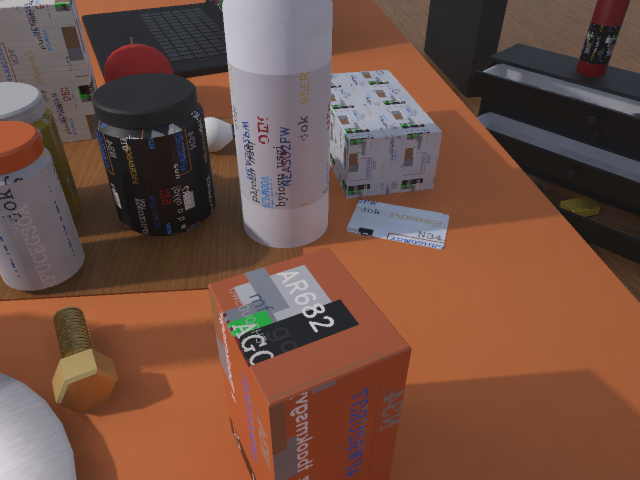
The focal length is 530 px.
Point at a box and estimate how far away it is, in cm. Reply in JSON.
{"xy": [309, 371], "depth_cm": 20.5}
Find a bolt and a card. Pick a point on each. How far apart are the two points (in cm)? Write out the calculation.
Bolt: at (80, 364), depth ≈ 31.6 cm
Card: at (399, 224), depth ≈ 48.2 cm
Difference across the image ≈ 23.1 cm
Depth difference = 48.2 - 31.6 = 16.6 cm
Distance = √(difference across the image² + depth difference²) = √(23.1² + 16.6²) = 28.4 cm
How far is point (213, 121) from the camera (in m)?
0.562
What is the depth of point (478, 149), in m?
0.597
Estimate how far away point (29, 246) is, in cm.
37.7
